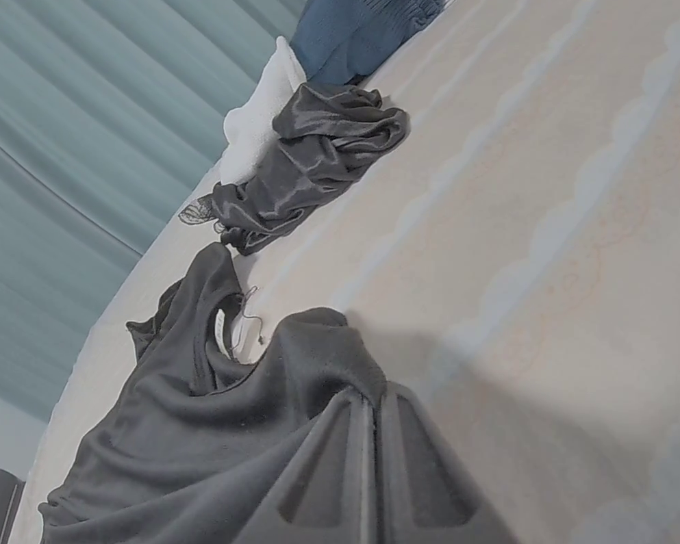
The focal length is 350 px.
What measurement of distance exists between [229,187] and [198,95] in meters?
1.320

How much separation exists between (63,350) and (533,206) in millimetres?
2454

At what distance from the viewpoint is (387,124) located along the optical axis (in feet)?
0.776

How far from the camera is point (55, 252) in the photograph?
1.532 meters

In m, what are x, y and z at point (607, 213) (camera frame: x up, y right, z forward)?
(0.016, 0.090, 0.099)

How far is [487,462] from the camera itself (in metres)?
0.094

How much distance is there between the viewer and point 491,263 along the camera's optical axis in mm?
130

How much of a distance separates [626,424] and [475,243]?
3.48 inches

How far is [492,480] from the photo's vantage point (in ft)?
0.297

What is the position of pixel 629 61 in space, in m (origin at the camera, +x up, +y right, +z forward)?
(0.091, 0.133, 0.112)

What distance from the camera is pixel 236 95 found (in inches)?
55.29

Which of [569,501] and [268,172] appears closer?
[569,501]

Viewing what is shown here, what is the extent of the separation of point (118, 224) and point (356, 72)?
1603 millimetres

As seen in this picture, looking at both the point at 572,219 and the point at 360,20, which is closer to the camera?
the point at 572,219

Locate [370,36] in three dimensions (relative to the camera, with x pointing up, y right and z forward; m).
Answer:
(0.271, 0.033, 0.353)

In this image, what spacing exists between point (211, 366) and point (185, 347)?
0.267ft

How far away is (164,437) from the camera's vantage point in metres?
0.250

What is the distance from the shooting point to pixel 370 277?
0.599 ft

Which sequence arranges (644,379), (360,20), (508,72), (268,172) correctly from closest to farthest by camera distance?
1. (644,379)
2. (508,72)
3. (268,172)
4. (360,20)

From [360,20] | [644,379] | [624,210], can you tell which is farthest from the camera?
[360,20]

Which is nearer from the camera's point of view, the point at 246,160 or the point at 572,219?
the point at 572,219

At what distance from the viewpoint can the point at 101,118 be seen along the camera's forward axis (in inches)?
51.11

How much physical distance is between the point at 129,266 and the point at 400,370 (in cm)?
188.2
